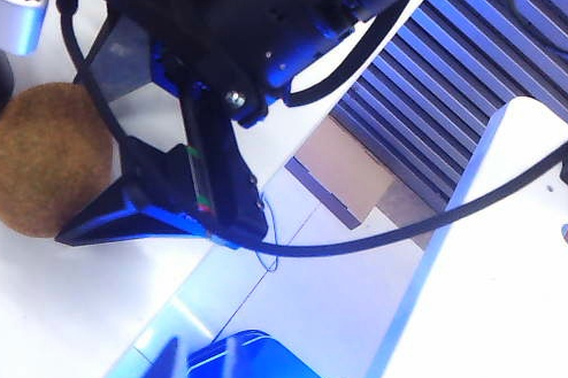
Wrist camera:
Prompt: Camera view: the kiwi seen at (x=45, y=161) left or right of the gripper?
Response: For the kiwi seen at (x=45, y=161), it's left.

